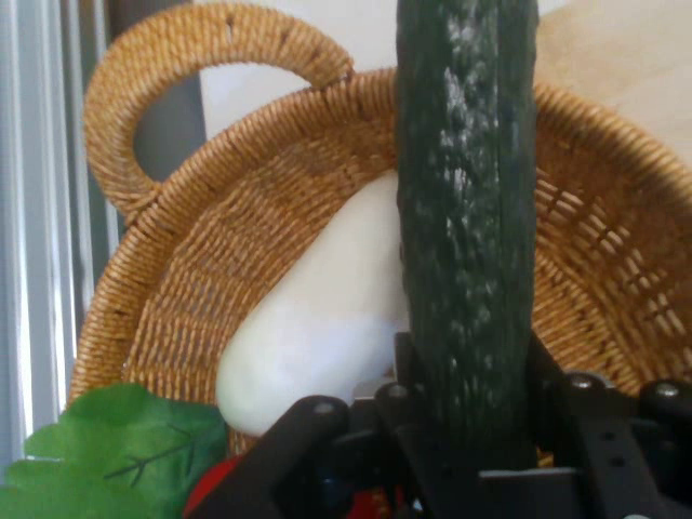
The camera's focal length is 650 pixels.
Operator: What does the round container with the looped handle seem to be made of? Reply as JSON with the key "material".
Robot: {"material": "woven wicker"}
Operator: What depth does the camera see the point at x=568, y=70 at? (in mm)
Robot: 284
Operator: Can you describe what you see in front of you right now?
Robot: I'm looking down at a round brown woven basket with a looped handle, and a dark green cucumber is upright in the view between my black gripper fingers. A smooth white, elongated object lies in the basket, with a green leaf and part of something red at the lower left. Beyond the basket there are pale surfaces and some grey vertical strips along the left edge.
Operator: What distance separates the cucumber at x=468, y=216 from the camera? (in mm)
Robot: 141
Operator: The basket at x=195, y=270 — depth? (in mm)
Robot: 293
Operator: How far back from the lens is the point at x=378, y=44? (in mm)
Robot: 338
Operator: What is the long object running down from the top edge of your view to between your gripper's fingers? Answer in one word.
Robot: Cucumber
